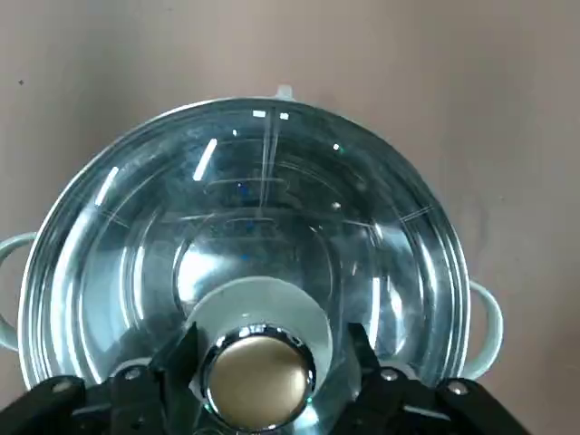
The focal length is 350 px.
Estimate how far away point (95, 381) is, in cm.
19.3
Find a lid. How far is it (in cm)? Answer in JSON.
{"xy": [220, 192], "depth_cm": 21.4}
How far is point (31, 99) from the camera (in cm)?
29.8
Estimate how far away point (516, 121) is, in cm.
35.0
